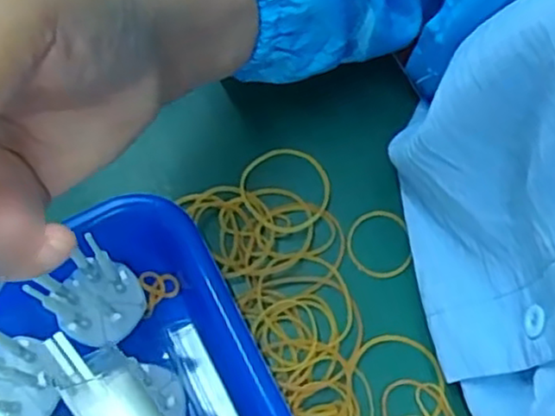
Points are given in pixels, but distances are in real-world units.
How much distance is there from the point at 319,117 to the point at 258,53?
7.6cm

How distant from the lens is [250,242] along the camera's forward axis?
0.332 meters

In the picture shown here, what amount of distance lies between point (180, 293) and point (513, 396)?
15.5 centimetres

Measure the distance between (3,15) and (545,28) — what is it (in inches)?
6.05

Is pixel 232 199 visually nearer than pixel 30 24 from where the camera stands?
No

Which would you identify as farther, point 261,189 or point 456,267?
point 261,189

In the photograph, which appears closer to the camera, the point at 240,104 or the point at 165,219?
the point at 165,219

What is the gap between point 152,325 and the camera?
0.318 m

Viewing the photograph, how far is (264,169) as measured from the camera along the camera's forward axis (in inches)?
13.93

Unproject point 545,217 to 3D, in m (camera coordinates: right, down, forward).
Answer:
(0.093, 0.003, 0.235)

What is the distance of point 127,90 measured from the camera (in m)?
0.240

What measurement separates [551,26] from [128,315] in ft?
0.706

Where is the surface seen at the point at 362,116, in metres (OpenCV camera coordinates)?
(0.046, -0.049, 0.365)

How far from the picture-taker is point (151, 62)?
0.244 metres

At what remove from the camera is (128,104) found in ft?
0.804

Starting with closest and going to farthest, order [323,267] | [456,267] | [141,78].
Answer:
[141,78]
[456,267]
[323,267]

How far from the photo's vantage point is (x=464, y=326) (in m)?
0.295

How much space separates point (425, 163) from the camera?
27.7 cm

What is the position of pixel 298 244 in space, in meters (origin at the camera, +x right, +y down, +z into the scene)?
(0.010, 0.018, 0.338)

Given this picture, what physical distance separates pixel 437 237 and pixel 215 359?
11.6 centimetres

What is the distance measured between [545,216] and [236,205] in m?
0.156

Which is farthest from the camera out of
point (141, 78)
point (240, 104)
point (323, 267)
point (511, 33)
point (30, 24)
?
point (240, 104)

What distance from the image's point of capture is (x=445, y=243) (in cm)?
30.7
